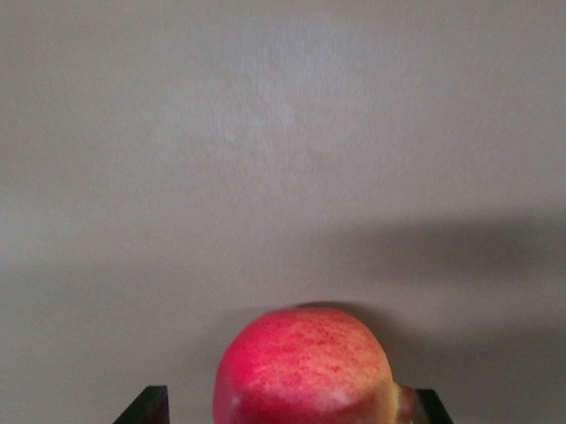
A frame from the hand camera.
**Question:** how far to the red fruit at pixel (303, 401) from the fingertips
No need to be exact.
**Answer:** ~10 millimetres.

